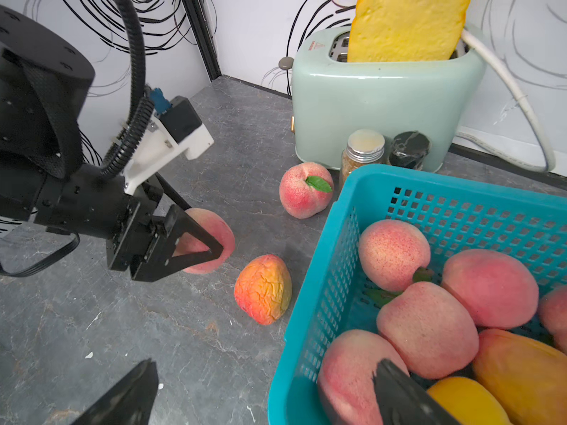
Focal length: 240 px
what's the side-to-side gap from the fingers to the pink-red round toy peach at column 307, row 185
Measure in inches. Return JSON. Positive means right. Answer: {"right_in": 2.1}
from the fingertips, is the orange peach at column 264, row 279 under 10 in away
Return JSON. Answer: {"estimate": true}
